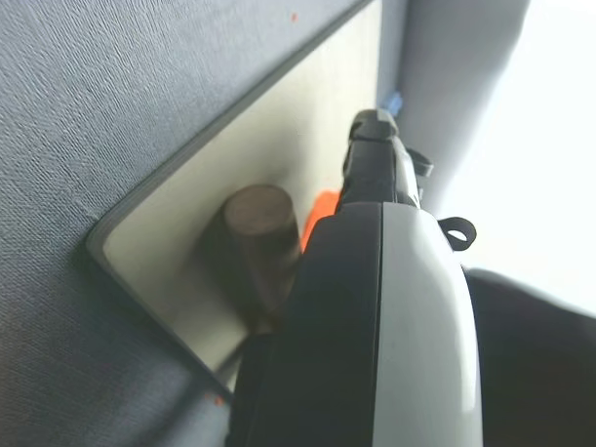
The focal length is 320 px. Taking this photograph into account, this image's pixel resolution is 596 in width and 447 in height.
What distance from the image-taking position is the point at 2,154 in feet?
0.227

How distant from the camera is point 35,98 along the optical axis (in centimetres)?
7.2

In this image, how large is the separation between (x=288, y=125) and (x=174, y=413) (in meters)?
0.146

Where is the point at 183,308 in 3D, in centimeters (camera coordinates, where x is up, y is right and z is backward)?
(-3.3, -4.4, -12.8)

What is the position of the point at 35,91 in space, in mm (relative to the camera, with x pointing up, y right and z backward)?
(28, -55, -71)

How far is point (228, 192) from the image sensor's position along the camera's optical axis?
13.6 cm

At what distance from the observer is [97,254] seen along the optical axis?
0.298ft

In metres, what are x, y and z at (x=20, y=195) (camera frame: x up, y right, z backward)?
(0.006, -0.061, -0.074)

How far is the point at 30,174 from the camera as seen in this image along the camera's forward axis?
0.075 m

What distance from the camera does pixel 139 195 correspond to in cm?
10.0

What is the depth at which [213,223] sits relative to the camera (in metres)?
0.133

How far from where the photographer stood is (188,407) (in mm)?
158

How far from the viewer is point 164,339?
0.129 meters
